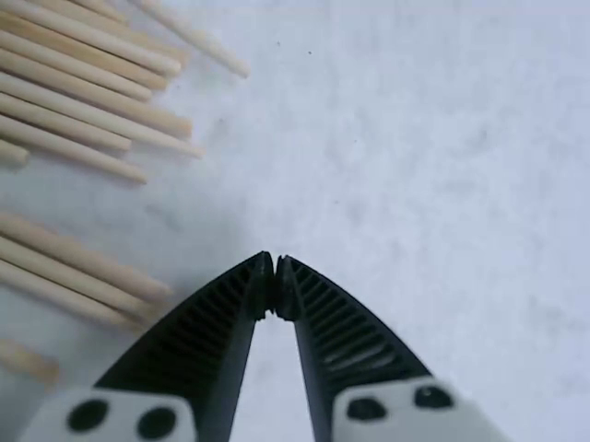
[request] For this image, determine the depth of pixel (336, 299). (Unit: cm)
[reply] 11.1
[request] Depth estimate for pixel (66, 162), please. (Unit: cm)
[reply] 14.8
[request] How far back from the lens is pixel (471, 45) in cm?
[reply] 20.5
